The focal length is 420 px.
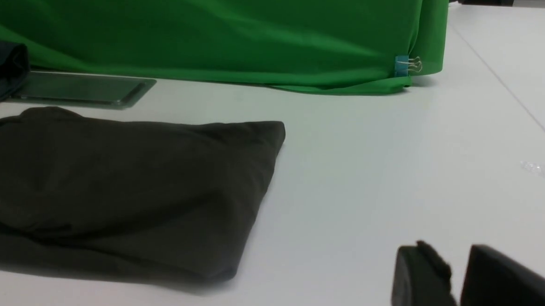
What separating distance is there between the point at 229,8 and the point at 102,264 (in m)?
0.453

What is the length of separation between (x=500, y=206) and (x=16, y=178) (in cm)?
45.1

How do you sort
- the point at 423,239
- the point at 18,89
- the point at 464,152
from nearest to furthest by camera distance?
the point at 423,239 → the point at 464,152 → the point at 18,89

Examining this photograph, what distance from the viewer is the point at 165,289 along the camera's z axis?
1.035ft

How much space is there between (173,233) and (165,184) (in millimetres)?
56

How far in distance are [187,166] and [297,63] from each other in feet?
1.150

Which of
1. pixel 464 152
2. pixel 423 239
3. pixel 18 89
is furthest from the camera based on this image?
pixel 18 89

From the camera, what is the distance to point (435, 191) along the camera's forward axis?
422 millimetres

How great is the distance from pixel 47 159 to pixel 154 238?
0.156m

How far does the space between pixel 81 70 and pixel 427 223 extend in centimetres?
61.1

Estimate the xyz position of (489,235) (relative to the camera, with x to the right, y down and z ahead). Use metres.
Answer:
(0.192, 0.073, 0.367)

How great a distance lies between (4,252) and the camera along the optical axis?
343 mm

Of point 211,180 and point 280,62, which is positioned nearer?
point 211,180

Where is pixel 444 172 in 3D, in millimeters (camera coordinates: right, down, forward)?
(186, 21, 452)

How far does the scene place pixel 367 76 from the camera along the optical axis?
0.688 meters

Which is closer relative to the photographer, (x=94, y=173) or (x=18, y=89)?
(x=94, y=173)

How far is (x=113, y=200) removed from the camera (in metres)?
0.361

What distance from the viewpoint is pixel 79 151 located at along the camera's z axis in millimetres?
430

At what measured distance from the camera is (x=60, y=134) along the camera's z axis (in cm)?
44.7

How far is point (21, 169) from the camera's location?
0.398 meters

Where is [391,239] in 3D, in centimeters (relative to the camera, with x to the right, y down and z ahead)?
(10.4, 7.6, 36.2)

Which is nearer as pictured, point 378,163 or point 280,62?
point 378,163

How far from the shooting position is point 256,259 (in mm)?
341
